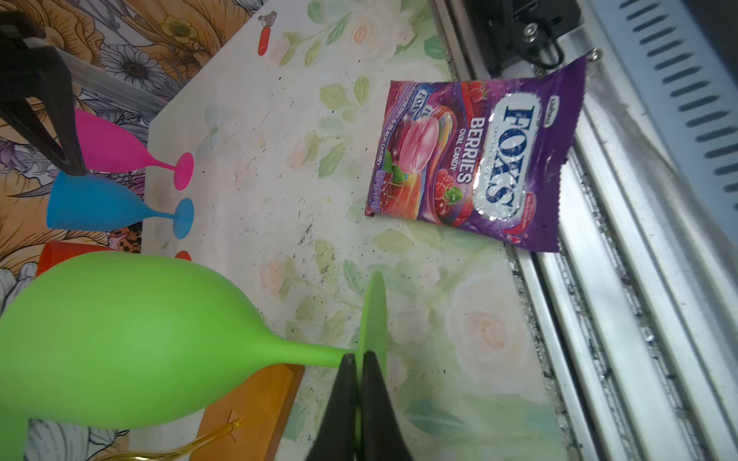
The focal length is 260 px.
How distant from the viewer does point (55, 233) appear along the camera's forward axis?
50.7 cm

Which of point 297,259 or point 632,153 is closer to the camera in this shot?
point 632,153

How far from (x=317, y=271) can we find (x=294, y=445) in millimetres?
185

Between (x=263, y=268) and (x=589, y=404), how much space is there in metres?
0.35

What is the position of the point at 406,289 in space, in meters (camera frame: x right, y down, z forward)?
(0.044, 0.061, 0.253)

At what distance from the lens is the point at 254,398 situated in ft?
1.02

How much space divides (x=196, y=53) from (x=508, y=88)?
706 mm

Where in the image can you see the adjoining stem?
(311, 353)

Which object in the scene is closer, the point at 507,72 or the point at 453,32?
the point at 507,72

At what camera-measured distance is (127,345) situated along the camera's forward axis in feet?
0.31

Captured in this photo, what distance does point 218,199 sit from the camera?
45.1cm

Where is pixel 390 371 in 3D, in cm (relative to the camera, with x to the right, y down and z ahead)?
(2.8, 13.4, 25.0)

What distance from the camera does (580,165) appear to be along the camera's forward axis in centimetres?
19.7

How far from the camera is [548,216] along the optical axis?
0.605 ft

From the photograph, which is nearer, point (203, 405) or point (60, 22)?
point (203, 405)

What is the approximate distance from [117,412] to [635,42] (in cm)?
36.3

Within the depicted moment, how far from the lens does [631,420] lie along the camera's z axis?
166 millimetres

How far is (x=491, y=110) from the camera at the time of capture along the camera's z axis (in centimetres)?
21.4
